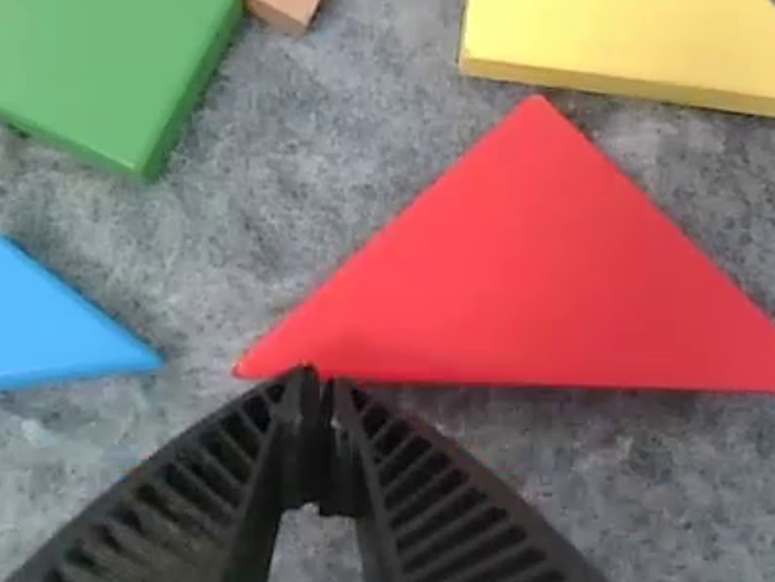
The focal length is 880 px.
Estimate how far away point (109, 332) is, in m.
0.130
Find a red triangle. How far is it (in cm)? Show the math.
Location: (541, 268)
Edges: (534, 386), (541, 97)
Apparent span = √((541 − 534)² + (386 − 97)²) = 289 px
Real span ≈ 4.7 cm
Distance = focal length × real span ÷ apparent span = 880 × 4.7 ÷ 289 = 14.3 cm
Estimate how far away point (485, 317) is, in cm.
13.5
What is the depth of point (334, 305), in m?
0.135
